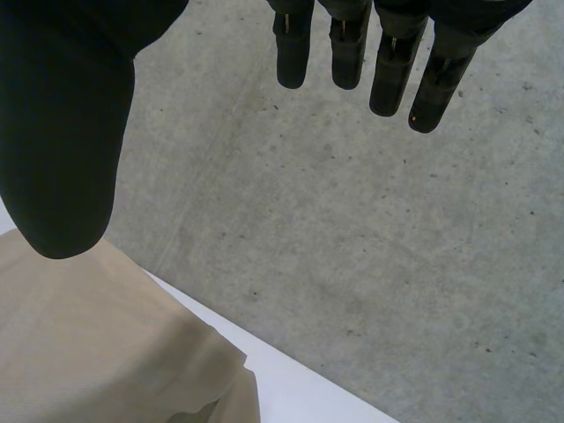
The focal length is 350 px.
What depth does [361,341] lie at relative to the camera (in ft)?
2.227

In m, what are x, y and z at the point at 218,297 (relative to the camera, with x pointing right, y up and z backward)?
(-0.126, -0.184, -0.721)

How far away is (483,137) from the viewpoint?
0.619 m

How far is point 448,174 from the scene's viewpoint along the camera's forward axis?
0.632m

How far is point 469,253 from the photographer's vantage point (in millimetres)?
635

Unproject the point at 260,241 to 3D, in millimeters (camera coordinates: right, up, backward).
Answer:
(-37, -65, -698)

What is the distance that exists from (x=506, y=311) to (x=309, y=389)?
388 mm

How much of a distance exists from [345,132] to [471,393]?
550 millimetres

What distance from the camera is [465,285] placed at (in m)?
0.640

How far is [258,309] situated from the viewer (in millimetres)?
708

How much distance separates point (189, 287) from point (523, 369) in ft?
2.165

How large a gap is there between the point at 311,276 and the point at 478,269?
309mm

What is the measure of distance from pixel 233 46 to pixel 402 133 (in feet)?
1.208

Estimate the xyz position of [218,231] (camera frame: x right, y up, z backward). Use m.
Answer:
(-0.122, -0.046, -0.712)

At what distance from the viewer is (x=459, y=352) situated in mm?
650

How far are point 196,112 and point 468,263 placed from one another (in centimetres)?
59.9

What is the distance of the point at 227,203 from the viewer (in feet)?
2.311

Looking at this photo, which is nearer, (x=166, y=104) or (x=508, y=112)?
(x=508, y=112)

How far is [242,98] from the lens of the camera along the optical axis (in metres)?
0.685
